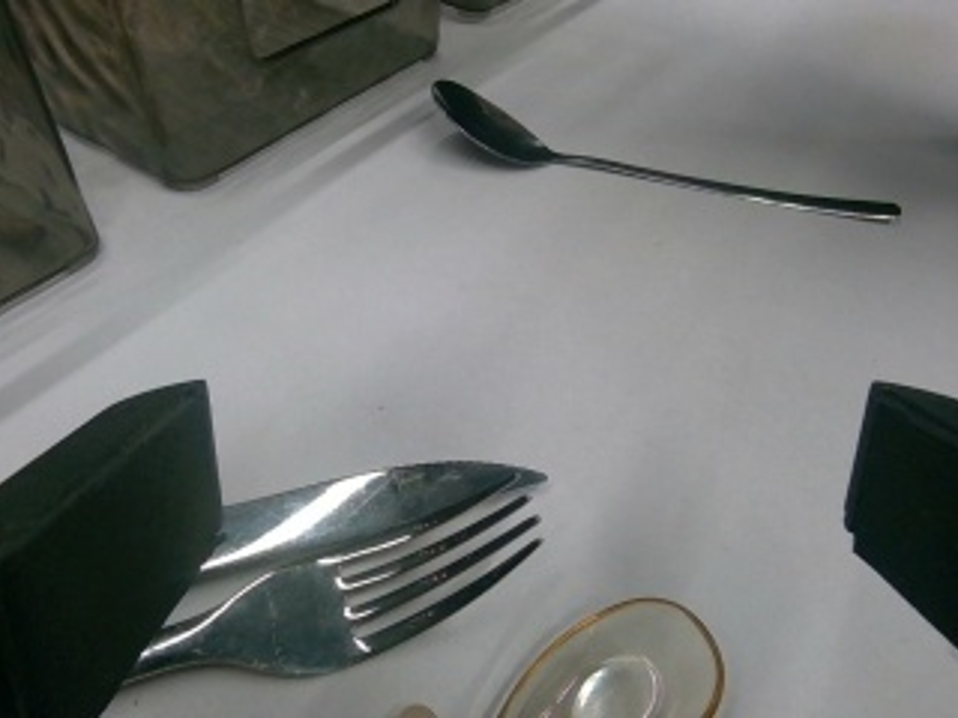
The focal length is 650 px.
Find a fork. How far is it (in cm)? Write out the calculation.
Position in the image: (288, 629)
Edges: (321, 560), (352, 664)
Size in pixels = √((352 - 321)² + (664 - 560)²) = 109 px
Actual size ≈ 2.1 cm
Depth = focal length × actual size / size in pixels = 650 × 2.1 / 109 = 12.5 cm
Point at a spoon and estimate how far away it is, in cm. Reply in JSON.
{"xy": [480, 118], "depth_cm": 23.8}
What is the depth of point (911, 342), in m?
0.205
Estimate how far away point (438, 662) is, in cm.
12.8
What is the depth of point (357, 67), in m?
0.254
